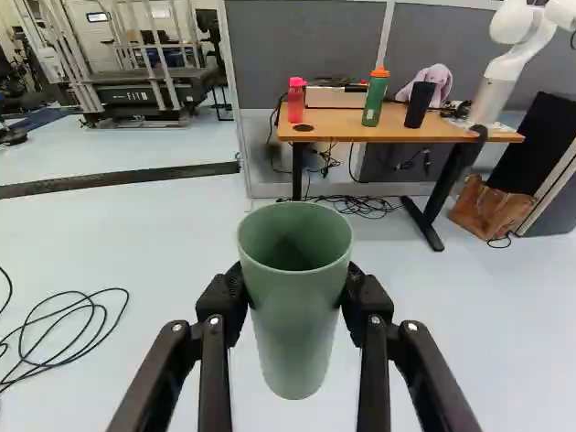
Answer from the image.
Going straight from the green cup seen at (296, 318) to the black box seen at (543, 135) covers 1.62 metres.
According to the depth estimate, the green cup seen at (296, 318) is 0.13 metres from the camera.
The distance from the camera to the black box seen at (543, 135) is 1.02 metres.
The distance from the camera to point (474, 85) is 1.26 metres.
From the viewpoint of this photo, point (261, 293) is 0.13 metres away.
